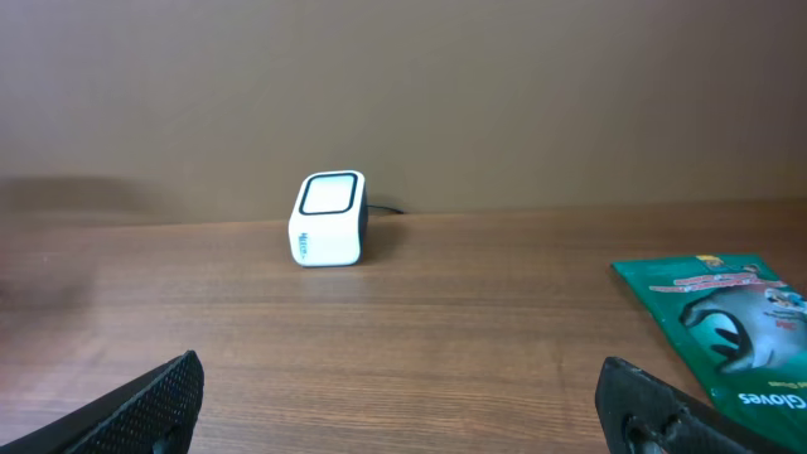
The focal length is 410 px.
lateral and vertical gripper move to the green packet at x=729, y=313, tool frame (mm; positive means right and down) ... (+280, +140)
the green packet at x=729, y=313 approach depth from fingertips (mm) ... 213
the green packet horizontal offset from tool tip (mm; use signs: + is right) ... +280
